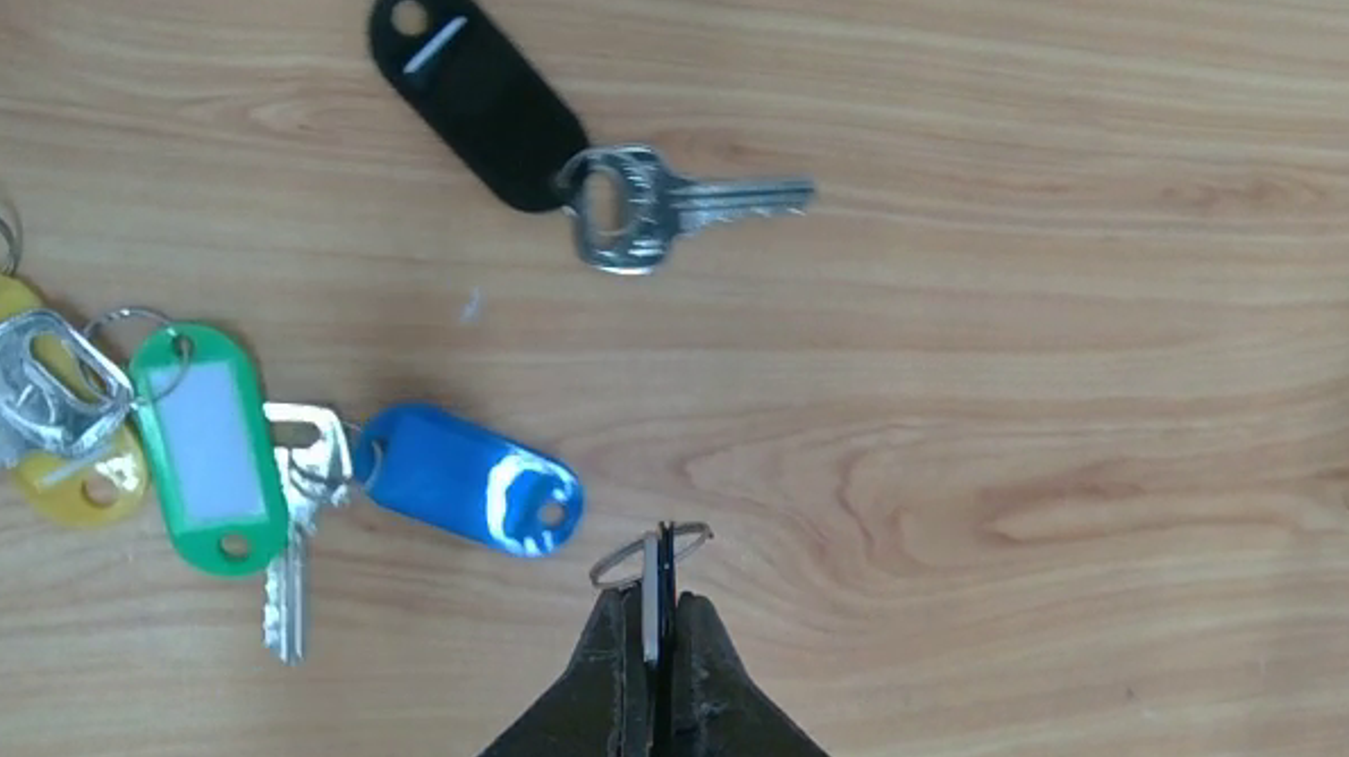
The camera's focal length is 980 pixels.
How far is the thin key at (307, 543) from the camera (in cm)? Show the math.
Real span ≈ 4.7 cm
Opposite edges: (307, 635), (309, 407)
Apparent span = sqrt((309 - 307)^2 + (635 - 407)^2) = 228 px
Depth = focal length * real span / apparent span = 980 * 4.7 / 228 = 20.2 cm
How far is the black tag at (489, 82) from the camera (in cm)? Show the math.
Real span ≈ 2.2 cm
Opposite edges: (436, 133), (520, 54)
Apparent span = sqrt((520 - 436)^2 + (133 - 54)^2) = 115 px
Depth = focal length * real span / apparent span = 980 * 2.2 / 115 = 18.7 cm
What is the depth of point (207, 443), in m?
0.179
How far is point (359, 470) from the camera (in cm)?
19.1
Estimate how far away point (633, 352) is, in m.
0.206
